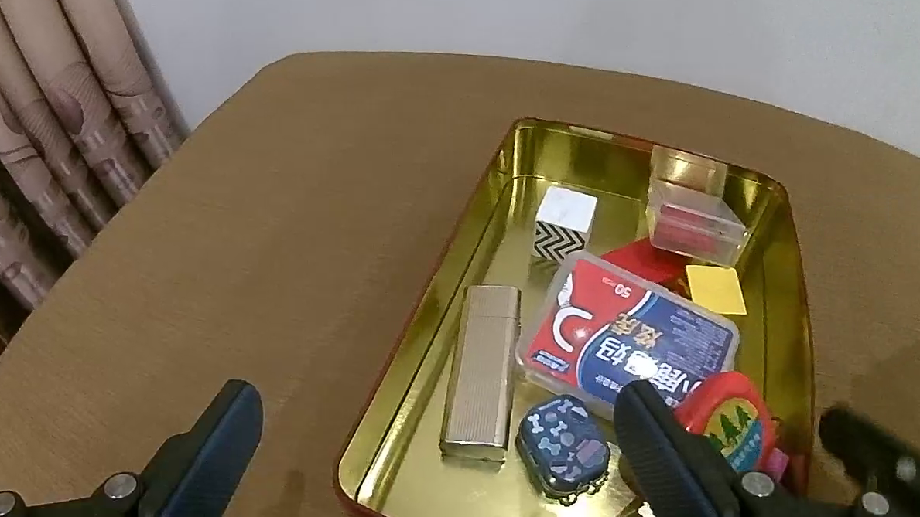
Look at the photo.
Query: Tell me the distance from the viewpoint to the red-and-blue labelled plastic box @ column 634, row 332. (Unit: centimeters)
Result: Its depth is about 18.8cm.
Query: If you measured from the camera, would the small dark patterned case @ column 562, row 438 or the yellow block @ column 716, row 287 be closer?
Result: the small dark patterned case
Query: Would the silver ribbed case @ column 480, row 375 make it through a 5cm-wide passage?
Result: yes
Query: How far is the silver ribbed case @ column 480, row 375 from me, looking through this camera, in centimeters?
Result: Roughly 20.5cm.
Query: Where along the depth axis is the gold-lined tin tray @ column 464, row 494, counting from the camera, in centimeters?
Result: Maybe 19.2cm.
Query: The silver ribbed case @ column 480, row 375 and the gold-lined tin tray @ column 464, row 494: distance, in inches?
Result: It's about 2.2in.
